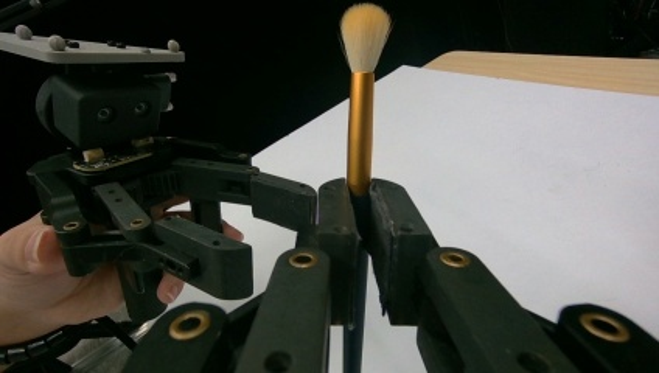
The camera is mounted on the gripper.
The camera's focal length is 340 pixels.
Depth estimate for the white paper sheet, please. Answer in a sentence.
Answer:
That's 26.4 centimeters.
